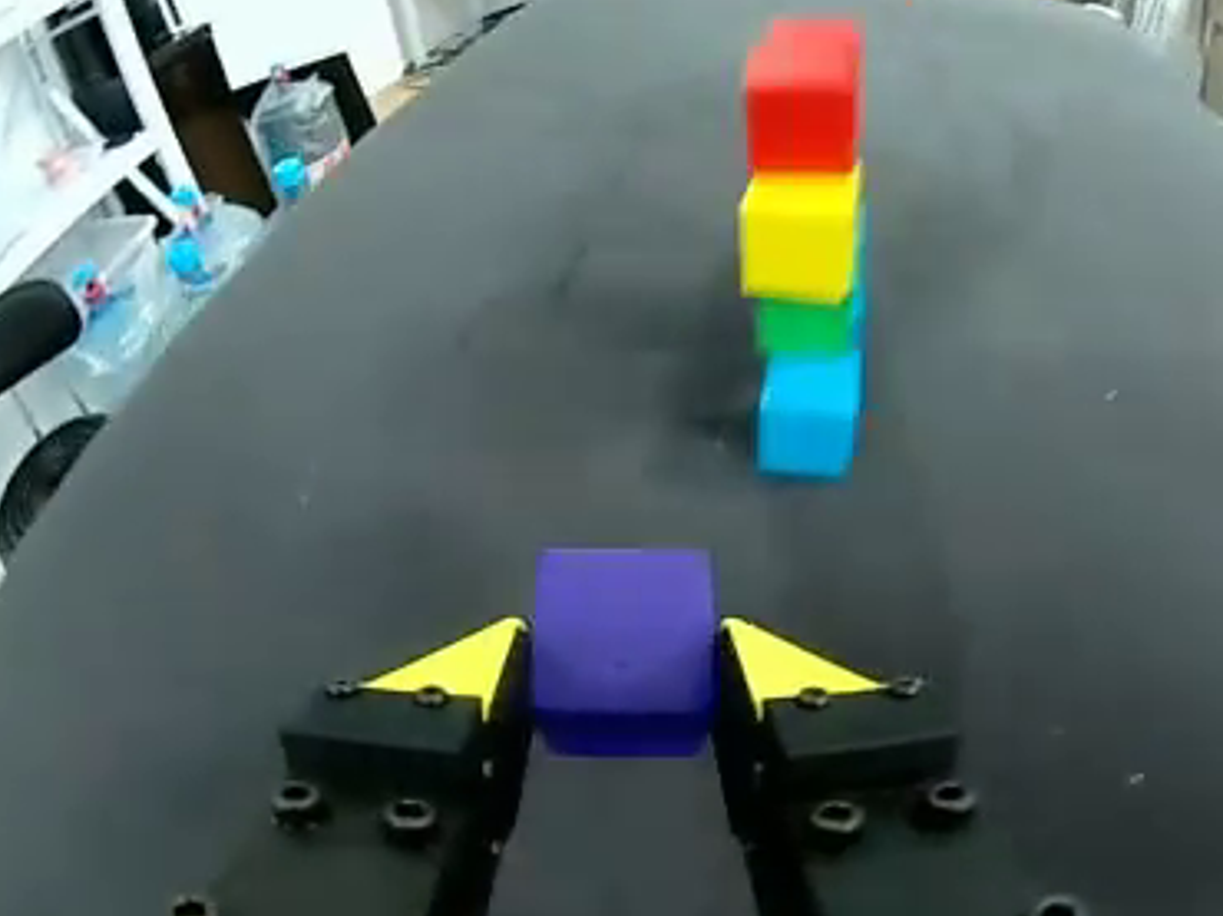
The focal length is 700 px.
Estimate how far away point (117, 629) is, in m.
0.207
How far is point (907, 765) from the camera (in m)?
0.068
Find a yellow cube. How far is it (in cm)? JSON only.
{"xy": [798, 216], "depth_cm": 18.4}
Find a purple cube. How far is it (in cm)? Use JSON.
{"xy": [623, 629], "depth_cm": 10.4}
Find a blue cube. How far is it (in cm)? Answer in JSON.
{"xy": [811, 391], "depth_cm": 21.3}
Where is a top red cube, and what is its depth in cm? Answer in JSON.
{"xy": [804, 67], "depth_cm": 18.5}
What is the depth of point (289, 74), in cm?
185.5
